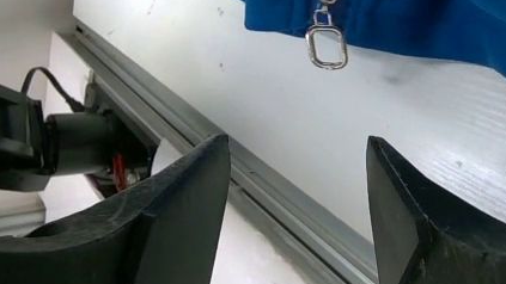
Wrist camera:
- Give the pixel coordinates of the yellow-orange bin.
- This photo doesn't show any yellow-orange bin.
